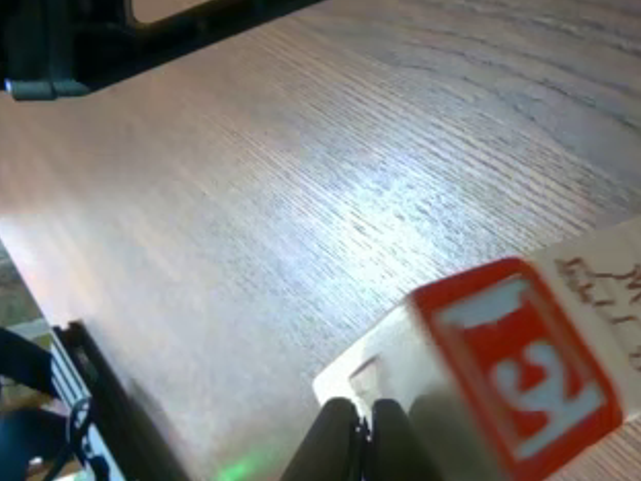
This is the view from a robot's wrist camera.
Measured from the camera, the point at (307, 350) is 11.5 in away.
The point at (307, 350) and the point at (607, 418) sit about 7.8 in from each other.
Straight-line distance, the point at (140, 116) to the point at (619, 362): 12.9 in.
